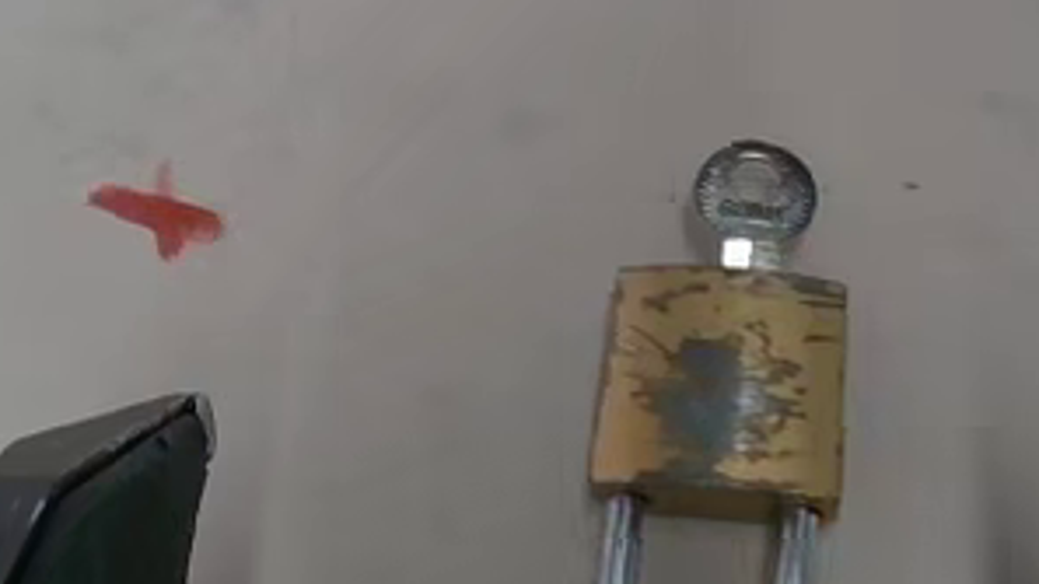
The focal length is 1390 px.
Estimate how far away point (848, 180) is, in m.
0.143
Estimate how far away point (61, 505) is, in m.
0.076
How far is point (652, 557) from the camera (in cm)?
12.7
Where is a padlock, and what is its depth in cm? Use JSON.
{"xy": [722, 368], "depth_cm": 12.3}
